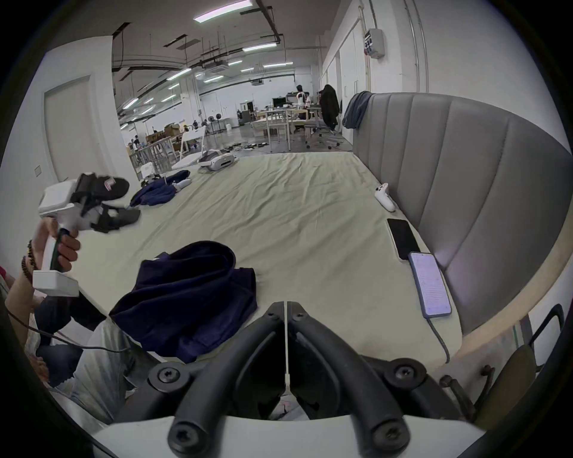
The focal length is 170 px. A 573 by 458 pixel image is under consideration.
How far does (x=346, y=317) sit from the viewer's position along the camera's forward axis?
26.0 cm

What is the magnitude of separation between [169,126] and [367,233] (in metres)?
5.880

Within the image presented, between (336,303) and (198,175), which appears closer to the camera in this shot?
(336,303)

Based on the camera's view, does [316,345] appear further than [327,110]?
No

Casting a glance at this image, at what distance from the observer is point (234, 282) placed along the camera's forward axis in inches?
12.28

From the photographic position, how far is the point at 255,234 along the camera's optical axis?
1.470 ft

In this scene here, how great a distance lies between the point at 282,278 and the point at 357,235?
22.2cm

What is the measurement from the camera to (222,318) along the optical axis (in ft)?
0.849

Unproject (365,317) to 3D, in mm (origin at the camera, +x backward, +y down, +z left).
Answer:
(-253, 155, -139)

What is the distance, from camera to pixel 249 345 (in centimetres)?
6.3

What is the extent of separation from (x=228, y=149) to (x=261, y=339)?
14.184 ft

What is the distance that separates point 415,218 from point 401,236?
86mm

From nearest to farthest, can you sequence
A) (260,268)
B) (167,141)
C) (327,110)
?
(260,268) < (327,110) < (167,141)

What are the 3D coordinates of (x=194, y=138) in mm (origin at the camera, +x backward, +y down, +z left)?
(-1739, -1157, 1164)

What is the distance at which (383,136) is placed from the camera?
531 millimetres

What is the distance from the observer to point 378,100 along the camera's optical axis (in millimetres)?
492

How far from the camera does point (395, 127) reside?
426 mm

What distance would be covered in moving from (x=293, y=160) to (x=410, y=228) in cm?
71.0

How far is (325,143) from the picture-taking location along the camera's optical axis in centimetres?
305.8

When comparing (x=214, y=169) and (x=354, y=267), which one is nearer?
(x=354, y=267)

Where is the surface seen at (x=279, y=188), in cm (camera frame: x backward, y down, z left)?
(-65.0, -16.3, 2.8)

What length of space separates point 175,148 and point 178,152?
203 mm

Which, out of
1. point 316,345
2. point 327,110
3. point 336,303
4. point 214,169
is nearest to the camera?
point 316,345
